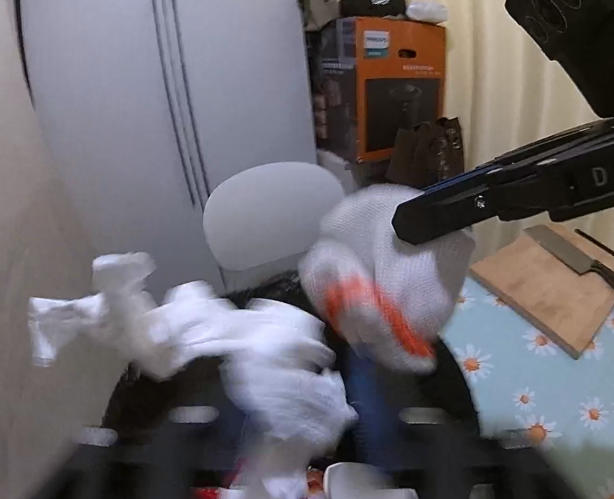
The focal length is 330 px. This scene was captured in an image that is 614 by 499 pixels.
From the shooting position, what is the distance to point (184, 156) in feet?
3.604

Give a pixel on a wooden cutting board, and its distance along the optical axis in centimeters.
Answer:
(551, 291), 45.3 centimeters

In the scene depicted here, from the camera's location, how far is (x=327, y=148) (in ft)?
4.305

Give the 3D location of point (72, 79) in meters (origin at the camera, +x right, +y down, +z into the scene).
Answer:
(-0.757, -0.567, 0.778)

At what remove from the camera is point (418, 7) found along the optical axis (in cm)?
89.1

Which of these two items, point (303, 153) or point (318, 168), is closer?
point (318, 168)

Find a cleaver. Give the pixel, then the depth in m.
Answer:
(572, 253), 0.522 m

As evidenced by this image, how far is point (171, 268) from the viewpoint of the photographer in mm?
1258

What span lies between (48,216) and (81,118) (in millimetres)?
642

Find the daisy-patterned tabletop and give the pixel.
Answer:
(594, 405)

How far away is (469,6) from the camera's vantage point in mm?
866

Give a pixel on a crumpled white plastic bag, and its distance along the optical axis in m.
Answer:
(210, 340), 0.105 m

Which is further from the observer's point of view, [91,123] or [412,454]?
[91,123]

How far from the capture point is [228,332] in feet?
0.345

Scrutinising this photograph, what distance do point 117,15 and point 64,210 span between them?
2.417 feet

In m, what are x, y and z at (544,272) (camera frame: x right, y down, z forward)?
(0.433, 0.035, 0.496)

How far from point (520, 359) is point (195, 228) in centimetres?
115.1

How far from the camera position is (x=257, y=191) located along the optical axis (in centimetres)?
87.8

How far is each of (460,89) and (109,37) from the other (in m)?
1.264

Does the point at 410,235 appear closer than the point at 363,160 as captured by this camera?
Yes

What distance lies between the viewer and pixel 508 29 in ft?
2.578
